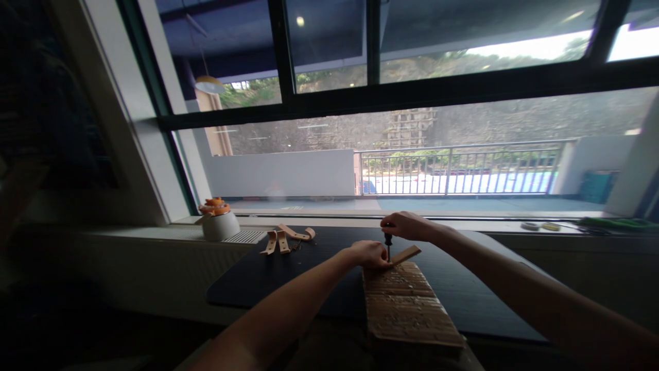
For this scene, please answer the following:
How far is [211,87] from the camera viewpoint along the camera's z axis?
1.882 m

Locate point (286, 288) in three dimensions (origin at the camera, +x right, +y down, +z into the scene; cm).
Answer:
(-6.3, 19.9, 23.2)

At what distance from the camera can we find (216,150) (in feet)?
11.915

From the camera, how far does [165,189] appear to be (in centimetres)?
83.2

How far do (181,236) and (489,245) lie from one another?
3.763 feet

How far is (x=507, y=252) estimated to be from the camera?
0.440 meters

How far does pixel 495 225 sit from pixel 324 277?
2.571ft

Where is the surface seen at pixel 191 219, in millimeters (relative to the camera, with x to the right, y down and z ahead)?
(-797, 270, 917)

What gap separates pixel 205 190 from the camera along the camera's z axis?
101.9cm

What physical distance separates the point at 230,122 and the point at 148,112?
14.85 inches

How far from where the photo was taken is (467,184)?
3.035 metres

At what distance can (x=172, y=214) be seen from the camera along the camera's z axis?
0.845 m

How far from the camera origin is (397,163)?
3.070 meters

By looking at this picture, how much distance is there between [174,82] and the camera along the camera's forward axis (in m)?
0.832

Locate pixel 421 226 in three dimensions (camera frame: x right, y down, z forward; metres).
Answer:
(0.158, 0.098, 0.278)
